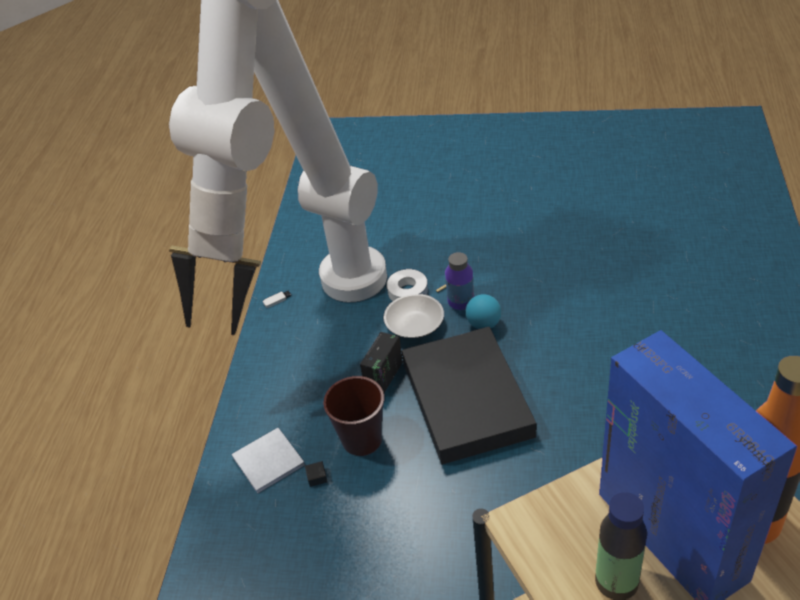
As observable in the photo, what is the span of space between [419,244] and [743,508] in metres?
0.961

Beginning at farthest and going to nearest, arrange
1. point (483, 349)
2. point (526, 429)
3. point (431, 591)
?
point (483, 349)
point (526, 429)
point (431, 591)

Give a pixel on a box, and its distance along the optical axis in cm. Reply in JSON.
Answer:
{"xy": [692, 465], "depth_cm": 76.6}

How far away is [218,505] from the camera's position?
127.8cm

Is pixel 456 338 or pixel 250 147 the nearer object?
pixel 250 147

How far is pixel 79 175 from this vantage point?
9.843 ft

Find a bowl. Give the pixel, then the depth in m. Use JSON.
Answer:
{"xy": [413, 315], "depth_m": 1.501}

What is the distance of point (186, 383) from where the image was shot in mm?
2292

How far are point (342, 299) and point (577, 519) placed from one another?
69.7cm

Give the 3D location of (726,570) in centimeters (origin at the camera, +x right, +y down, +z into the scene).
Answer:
(29.3, 24.3, 81.7)

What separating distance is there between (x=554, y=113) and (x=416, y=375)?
77.7 centimetres

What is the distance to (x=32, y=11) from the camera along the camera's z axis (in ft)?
12.701

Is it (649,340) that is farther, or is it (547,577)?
(547,577)

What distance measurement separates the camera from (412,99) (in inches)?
123.06

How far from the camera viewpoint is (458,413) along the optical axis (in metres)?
1.308

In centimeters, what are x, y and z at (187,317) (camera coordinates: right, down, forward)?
(-29.0, 2.4, 124.2)

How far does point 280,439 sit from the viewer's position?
1339mm

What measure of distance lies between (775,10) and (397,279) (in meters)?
2.451

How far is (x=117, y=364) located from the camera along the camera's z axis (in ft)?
7.754
